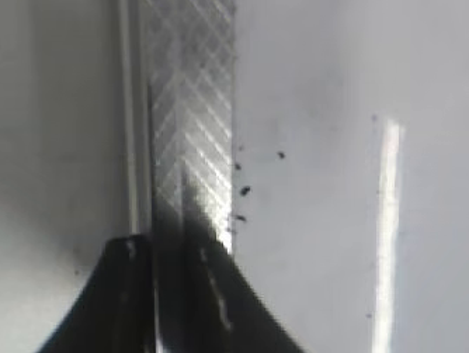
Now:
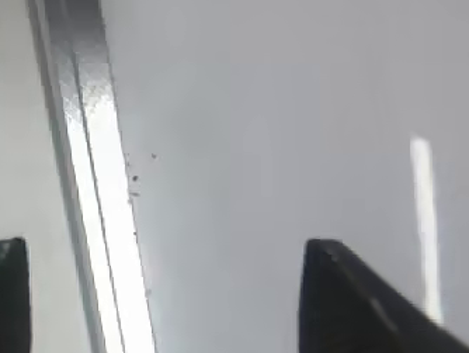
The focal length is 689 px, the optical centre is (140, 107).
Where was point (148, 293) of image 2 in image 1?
out of view
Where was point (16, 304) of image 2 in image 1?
on the gripper
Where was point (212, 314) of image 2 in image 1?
out of view
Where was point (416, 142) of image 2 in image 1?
out of view
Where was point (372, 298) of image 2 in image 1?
on the gripper
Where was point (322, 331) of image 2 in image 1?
on the gripper
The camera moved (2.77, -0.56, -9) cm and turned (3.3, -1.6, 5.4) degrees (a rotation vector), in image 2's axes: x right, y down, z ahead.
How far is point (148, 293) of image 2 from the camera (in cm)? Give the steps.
In image 1: out of view, so can't triangulate
Depth by eye ~ 22.7 cm
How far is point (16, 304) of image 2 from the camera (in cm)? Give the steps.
In image 1: it moves with the camera, so can't triangulate
Depth by eye ~ 10.8 cm
